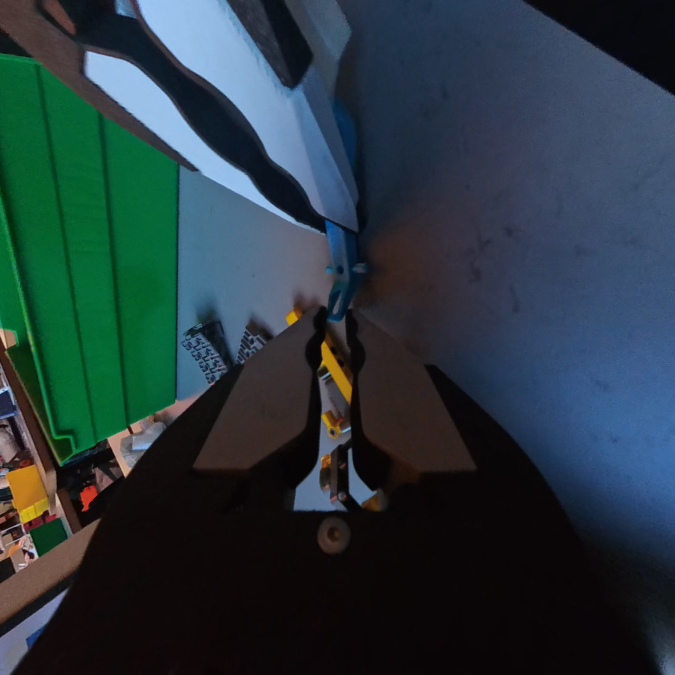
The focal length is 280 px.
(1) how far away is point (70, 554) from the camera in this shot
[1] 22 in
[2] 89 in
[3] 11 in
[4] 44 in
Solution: 3
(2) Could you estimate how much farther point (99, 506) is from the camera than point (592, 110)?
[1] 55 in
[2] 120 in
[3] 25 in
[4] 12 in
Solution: 1
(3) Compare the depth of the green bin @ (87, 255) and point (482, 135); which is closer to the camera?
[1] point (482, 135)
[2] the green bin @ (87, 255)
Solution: 1
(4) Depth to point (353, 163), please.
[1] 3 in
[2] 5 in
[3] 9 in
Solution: 2
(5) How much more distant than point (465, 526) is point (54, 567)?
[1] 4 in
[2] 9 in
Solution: 2
